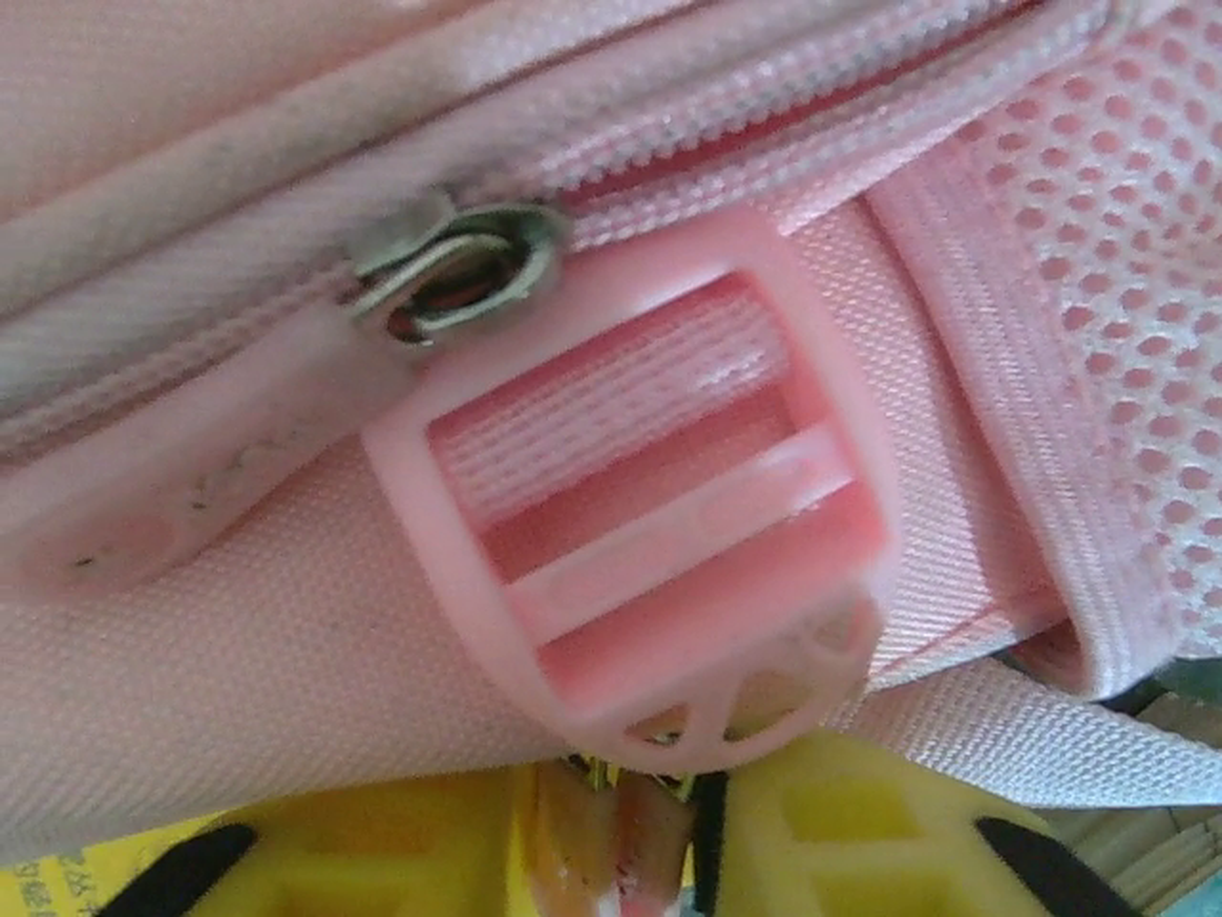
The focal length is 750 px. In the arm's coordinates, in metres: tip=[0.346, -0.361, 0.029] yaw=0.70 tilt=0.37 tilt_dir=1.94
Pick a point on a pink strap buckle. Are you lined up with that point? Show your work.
Pink strap buckle: at (650, 516)
Where the gripper would land: (611, 738)
Gap right in the picture: about 0.000 m
Gap up in the picture: about 0.033 m
Picture right, in the arm's axes = (cos(yaw), sin(yaw)) = (cos(0.70), sin(0.70)) = (0.765, 0.644)
Picture up, in the arm's axes = (-sin(yaw), cos(yaw)) = (-0.644, 0.765)
Move = gap right * picture right + gap up * picture up = 0.000 * (0.765, 0.644) + 0.033 * (-0.644, 0.765) = (-0.021, 0.025) m
Goal = tip + move = (0.346, -0.361) + (-0.021, 0.025) = (0.325, -0.336) m
Length of the move = sqrt((-0.021)^2 + 0.025^2) = 0.033 m
Lined up (within 0.02 m)? 0.033 >= 0.02, so no
